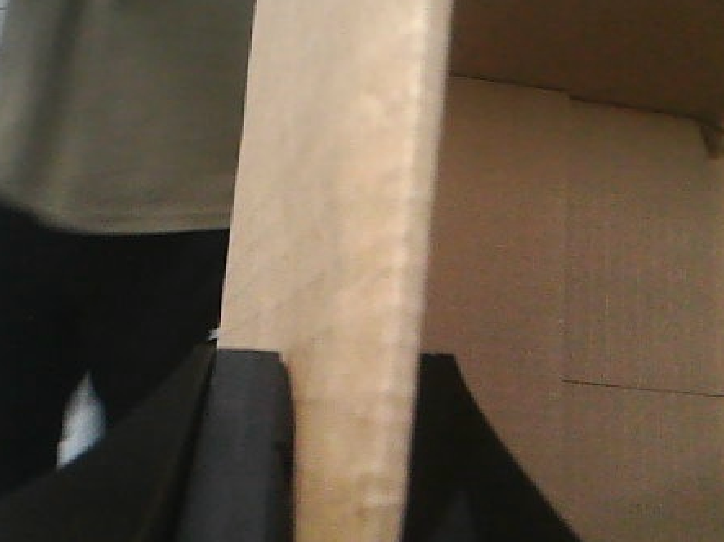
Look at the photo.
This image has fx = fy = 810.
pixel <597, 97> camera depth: 0.357 m
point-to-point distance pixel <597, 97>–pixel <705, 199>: 0.074 m
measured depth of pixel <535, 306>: 0.353 m
